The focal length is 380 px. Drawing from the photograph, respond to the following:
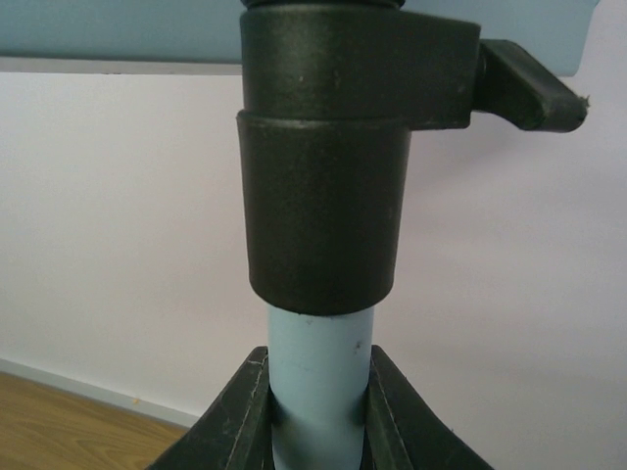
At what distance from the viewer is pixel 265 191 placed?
0.203 ft

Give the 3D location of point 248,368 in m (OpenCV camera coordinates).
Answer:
(-0.014, 0.028, 0.081)

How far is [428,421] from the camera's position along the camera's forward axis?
0.197 ft

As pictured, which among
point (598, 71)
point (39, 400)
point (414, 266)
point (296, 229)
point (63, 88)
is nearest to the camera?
point (296, 229)

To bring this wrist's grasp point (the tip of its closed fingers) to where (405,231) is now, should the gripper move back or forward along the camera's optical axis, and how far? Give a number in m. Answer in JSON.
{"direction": "forward", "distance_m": 0.265}

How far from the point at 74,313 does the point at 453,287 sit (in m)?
0.52

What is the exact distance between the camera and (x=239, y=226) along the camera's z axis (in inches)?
16.27

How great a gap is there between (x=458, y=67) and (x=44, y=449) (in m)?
0.63

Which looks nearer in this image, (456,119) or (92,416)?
(456,119)

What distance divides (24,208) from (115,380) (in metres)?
0.28

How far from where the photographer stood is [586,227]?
315 mm

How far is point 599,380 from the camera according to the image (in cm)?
35.8

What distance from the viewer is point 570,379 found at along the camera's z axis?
1.200 feet

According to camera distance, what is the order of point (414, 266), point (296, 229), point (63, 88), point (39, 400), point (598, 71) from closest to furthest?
point (296, 229), point (598, 71), point (414, 266), point (63, 88), point (39, 400)

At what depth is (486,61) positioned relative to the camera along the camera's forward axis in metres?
0.07

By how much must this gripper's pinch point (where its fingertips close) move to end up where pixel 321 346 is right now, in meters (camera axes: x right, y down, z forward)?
(0.001, -0.013, -0.026)

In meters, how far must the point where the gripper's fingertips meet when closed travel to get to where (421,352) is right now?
0.34

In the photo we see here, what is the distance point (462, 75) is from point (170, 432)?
0.57 metres

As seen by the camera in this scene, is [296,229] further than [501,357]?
No

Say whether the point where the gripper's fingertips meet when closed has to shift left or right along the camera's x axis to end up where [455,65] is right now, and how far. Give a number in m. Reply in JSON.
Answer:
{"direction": "right", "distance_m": 0.023}

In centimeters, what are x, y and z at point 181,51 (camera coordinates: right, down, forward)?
(-2.3, -3.2, 6.6)

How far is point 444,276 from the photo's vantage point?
1.201ft

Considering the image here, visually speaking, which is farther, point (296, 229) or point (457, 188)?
point (457, 188)

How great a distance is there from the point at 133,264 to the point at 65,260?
0.12 metres

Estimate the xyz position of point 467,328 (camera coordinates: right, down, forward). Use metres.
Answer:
(0.151, 0.091, 0.378)

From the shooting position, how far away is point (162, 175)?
0.42 metres

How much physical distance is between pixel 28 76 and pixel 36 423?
17.63 inches
